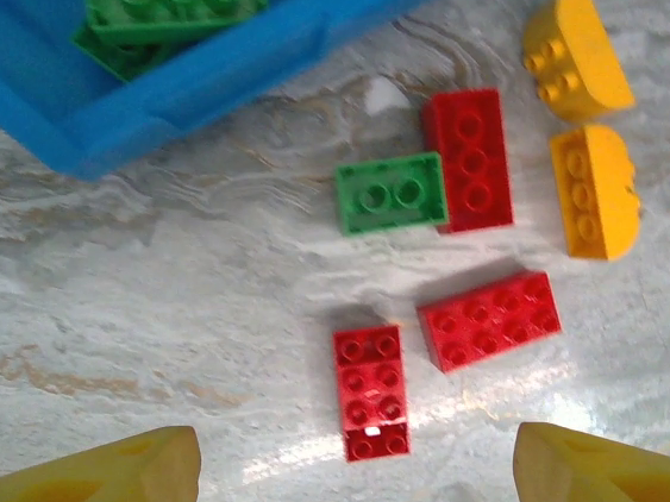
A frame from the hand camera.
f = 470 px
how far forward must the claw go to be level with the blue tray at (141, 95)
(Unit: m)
Estimated 0.106 meters.
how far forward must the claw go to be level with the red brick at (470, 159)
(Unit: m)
Estimated 0.151 meters.
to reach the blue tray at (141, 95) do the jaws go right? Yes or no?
no
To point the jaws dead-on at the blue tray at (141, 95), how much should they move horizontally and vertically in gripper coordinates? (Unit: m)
It's 0.076 meters left and 0.058 meters up in the gripper's frame.
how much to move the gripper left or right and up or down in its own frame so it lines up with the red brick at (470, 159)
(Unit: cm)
In the gripper's own frame, pointing the fingers straight at the red brick at (470, 159) calls for a shift of 5.4 centimeters right and 2.7 centimeters up.
